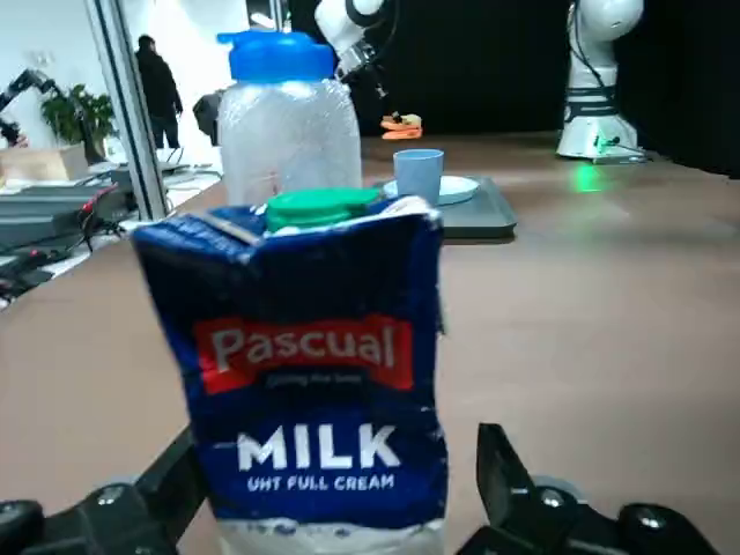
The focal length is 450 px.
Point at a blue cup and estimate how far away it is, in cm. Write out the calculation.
Location: (420, 167)
Edge pixels: (396, 177), (441, 177)
Apparent size = 441 − 396 = 45 px
Actual size ≈ 7.1 cm
Distance from the camera = focal length × actual size / apparent size = 450 × 7.1 / 45 = 71.0 cm
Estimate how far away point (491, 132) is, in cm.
182.9
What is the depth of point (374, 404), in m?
0.119
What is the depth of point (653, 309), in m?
0.453
